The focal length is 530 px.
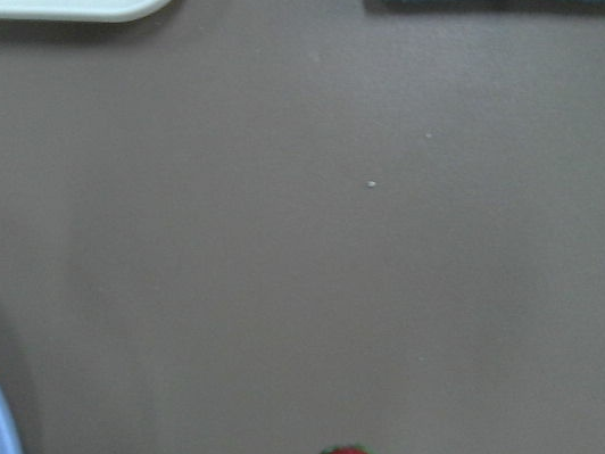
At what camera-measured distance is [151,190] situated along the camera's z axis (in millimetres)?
228

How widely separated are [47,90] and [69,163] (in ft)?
0.116

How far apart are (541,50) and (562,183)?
0.058 metres

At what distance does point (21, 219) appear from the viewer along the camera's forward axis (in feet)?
0.753

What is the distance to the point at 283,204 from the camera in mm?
224

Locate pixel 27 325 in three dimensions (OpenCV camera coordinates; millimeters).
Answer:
(-117, 42, 226)

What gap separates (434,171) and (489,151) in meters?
0.024

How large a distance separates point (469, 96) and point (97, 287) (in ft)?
0.587

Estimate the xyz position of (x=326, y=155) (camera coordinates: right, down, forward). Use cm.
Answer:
(1.1, -3.1, 22.5)

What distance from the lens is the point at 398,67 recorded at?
226 millimetres

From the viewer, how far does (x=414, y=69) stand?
0.741 ft

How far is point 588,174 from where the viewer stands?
21.9cm

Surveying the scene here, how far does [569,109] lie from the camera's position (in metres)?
0.221

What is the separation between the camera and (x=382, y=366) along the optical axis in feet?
0.713

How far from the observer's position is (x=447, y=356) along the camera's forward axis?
216mm

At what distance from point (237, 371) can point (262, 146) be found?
3.76 inches

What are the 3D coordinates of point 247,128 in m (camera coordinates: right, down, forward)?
(-0.024, -0.043, 0.228)

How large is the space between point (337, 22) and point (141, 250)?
0.131m
